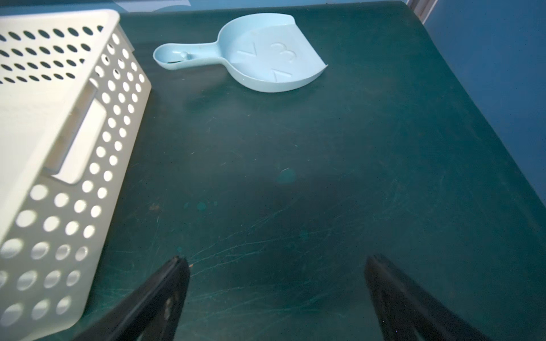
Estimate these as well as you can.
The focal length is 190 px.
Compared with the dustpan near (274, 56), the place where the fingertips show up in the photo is lower.
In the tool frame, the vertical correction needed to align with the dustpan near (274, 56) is 9 cm up.
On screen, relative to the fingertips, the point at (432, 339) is lower.
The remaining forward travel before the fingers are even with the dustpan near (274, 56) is 24 cm.
